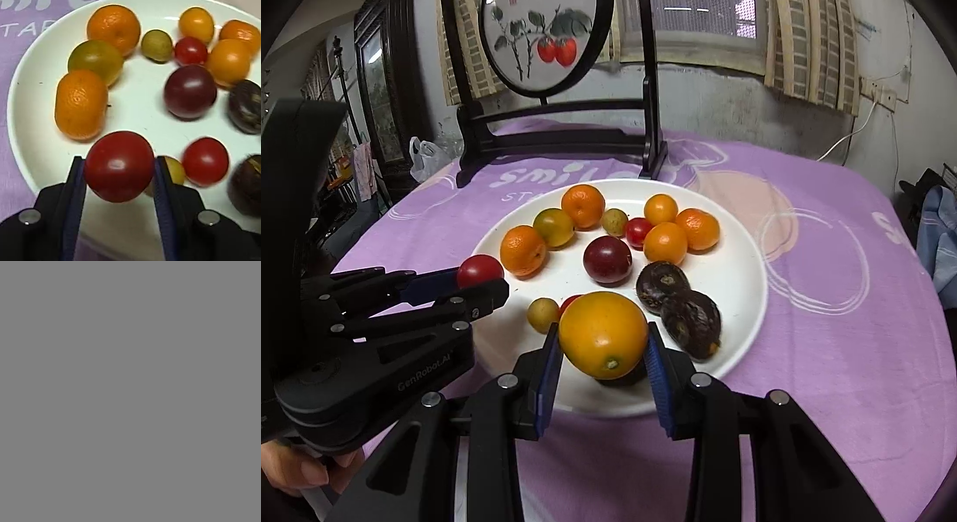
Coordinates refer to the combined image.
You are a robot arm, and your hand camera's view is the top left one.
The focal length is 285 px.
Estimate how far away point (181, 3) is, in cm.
27.6
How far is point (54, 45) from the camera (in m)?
0.233
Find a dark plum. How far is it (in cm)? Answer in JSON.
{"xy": [190, 92], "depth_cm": 18.9}
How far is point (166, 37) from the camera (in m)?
0.240
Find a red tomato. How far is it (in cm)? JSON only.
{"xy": [119, 166], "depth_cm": 10.6}
